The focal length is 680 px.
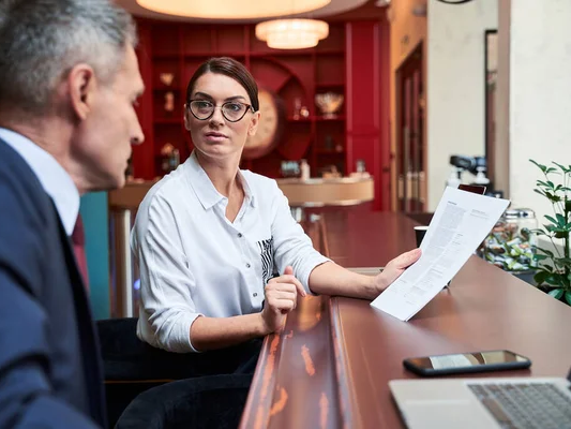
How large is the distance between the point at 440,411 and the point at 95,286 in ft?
12.6

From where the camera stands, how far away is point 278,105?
10281 millimetres

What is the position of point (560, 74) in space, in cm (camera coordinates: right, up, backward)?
(121, 62, -303)

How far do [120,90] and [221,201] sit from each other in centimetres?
97

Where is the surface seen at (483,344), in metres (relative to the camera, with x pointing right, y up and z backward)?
(0.34, -0.22, -1.19)

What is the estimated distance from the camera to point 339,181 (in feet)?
22.0

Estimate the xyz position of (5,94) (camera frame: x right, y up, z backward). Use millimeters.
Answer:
(-356, 152, -865)

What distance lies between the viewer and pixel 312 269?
1864 mm

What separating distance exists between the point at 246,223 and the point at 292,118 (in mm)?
8523

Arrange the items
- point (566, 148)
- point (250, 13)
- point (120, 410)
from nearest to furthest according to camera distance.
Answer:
point (120, 410) < point (566, 148) < point (250, 13)

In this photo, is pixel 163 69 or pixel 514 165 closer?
pixel 514 165

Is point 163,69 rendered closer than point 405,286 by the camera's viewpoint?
No

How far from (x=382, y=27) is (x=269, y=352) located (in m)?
9.66

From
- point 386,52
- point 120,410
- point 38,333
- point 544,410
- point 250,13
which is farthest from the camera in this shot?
point 386,52

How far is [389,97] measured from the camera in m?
10.1

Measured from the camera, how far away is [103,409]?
0.94m

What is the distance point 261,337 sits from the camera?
1626 mm

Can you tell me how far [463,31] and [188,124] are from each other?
13.5 ft

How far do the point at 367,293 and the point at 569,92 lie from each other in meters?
1.89

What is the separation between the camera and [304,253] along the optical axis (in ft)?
6.50

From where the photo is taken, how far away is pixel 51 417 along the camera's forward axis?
63cm

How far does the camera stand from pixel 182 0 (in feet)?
22.7

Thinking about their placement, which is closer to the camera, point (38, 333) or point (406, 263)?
point (38, 333)
